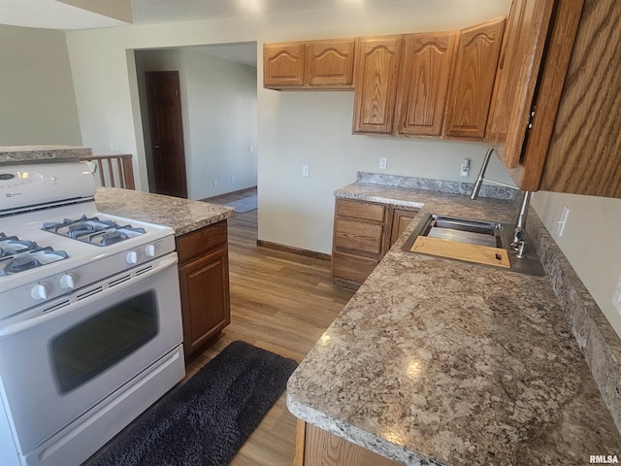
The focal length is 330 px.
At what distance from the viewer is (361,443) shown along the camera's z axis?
621 millimetres

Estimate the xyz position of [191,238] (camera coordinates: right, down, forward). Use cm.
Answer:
(-66, 3, 184)

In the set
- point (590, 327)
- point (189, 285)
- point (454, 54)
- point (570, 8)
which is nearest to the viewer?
point (570, 8)

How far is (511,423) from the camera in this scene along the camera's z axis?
2.07 feet

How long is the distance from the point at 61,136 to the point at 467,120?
5349mm

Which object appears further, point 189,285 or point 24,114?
point 24,114

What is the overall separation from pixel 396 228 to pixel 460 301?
5.55 feet

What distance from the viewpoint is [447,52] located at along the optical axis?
249 centimetres

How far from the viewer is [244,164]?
23.2 feet

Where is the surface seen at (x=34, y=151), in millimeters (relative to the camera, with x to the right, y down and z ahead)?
(-1312, -385, 1580)

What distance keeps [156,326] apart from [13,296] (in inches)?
26.8

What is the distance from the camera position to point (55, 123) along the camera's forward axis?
4.71 m

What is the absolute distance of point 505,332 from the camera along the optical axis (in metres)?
0.93

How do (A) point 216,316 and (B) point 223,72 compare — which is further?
(B) point 223,72

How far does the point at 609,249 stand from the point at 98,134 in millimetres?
5813

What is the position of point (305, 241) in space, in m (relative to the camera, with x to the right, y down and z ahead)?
(-0.06, 0.10, 3.86)

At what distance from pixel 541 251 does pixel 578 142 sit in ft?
3.45

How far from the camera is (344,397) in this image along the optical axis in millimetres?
679

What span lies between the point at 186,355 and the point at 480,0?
3.32 m

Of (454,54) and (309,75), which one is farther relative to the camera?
(309,75)

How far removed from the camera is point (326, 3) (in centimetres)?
297

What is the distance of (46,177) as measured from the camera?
5.23ft

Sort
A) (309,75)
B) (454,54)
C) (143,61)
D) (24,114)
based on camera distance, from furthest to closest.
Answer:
(143,61) > (24,114) > (309,75) > (454,54)
